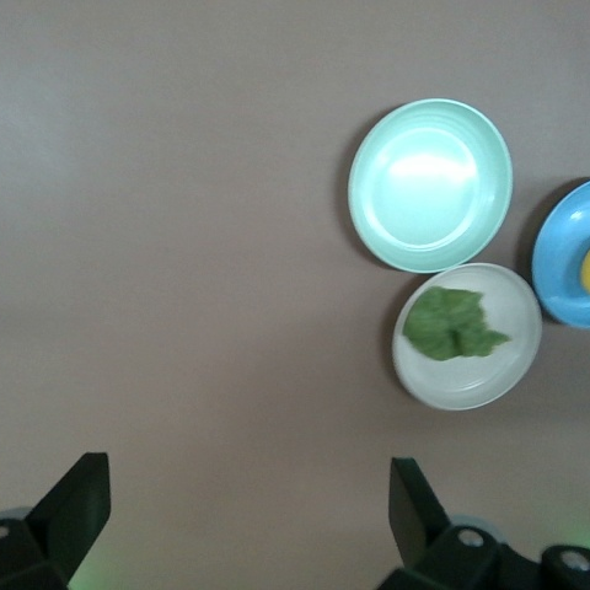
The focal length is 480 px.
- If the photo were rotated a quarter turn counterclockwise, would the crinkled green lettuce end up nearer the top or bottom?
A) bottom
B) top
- B
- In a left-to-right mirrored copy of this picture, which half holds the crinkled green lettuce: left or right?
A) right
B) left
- B
